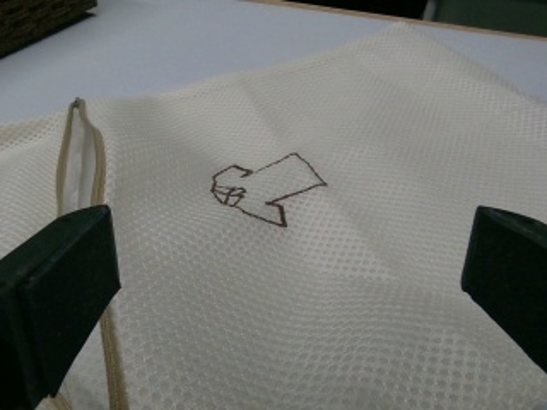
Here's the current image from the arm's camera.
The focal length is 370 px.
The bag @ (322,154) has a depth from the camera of 0.232m.
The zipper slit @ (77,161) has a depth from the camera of 0.226m.
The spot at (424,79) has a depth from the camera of 0.292m.
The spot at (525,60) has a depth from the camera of 0.335m.
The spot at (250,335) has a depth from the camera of 0.139m.
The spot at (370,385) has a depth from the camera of 0.124m.
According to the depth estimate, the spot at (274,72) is 0.306m from the camera.
